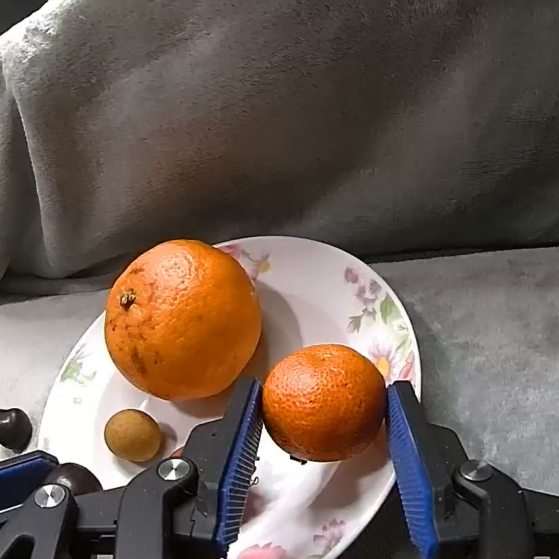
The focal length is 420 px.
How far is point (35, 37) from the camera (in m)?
0.156
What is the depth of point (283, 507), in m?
0.136
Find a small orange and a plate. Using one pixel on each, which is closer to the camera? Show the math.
Small orange: pixel (325, 397), depth ≈ 10.8 cm
Plate: pixel (317, 295), depth ≈ 19.5 cm
Compare the depths: 10.8 < 19.5
Answer: small orange
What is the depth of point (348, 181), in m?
0.203
